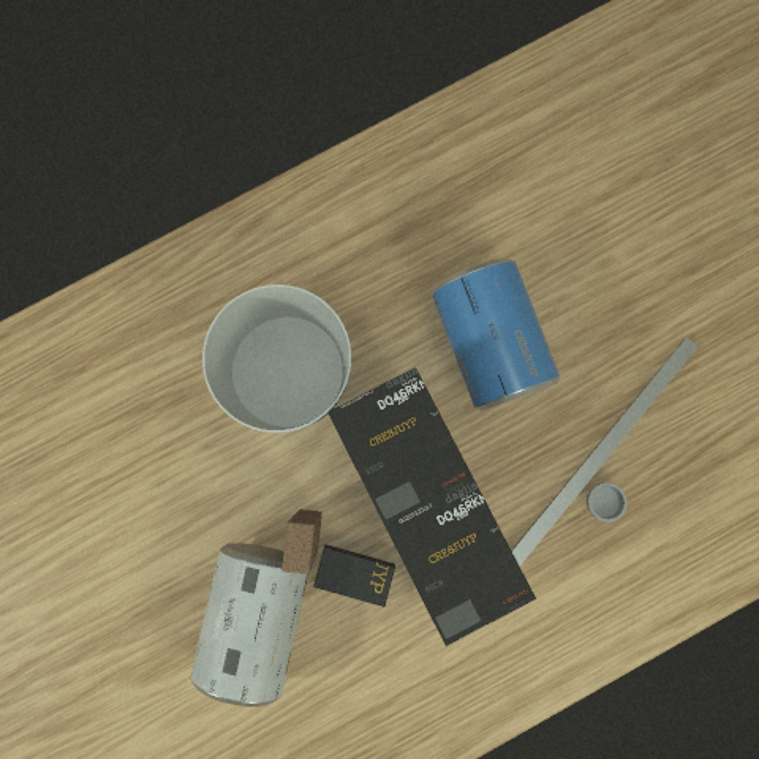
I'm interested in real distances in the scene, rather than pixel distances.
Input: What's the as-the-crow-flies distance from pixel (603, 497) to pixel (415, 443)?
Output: approx. 21.5 centimeters
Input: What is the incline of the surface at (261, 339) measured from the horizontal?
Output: approx. 0 deg
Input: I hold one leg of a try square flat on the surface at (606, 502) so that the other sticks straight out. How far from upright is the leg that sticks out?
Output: approx. 0 deg
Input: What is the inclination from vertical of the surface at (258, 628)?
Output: approx. 74 deg
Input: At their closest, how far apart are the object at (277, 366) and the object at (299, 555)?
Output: approx. 6.4 centimeters
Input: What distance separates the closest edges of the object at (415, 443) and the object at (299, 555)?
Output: approx. 4.3 centimeters
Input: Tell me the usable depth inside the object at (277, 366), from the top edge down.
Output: approx. 9.0 centimeters
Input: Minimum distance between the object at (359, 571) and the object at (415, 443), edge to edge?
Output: approx. 0.8 centimeters
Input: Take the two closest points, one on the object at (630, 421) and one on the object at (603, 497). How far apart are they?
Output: approx. 0.5 centimeters
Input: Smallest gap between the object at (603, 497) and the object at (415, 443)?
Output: approx. 9.0 centimeters
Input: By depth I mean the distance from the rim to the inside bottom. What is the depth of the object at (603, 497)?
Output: approx. 1.0 centimeters
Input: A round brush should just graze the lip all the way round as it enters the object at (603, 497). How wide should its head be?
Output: approx. 2.8 centimeters
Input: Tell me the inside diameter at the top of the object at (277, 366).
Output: approx. 10.9 centimeters
